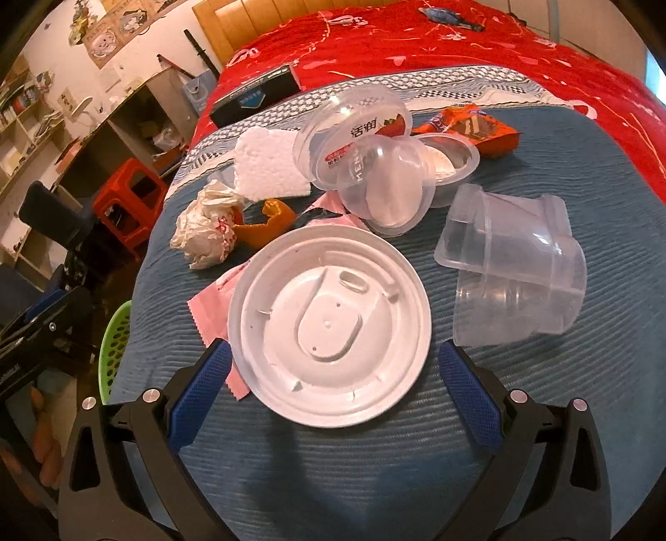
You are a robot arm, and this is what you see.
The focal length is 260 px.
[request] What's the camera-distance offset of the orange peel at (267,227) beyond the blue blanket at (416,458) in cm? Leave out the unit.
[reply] 6.3
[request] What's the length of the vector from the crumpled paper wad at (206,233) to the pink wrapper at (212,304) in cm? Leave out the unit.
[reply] 5.1
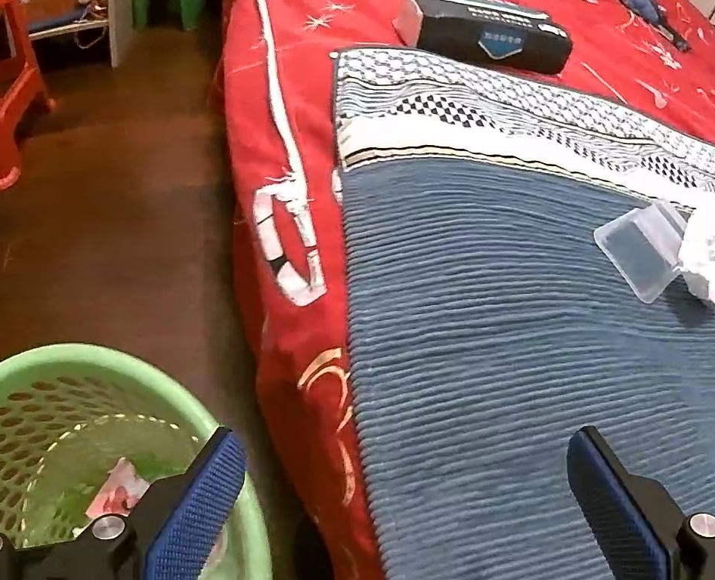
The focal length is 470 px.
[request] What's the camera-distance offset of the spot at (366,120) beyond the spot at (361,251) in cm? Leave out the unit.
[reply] 6.6
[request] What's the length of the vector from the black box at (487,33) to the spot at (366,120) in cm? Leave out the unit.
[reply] 19.5
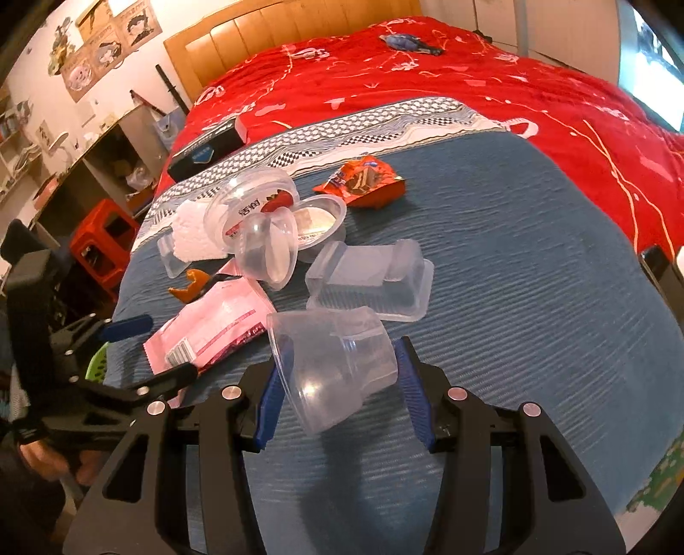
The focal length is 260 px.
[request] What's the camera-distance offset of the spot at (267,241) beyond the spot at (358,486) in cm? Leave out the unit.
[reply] 8.8
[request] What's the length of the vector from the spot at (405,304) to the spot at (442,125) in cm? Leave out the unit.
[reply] 32.1
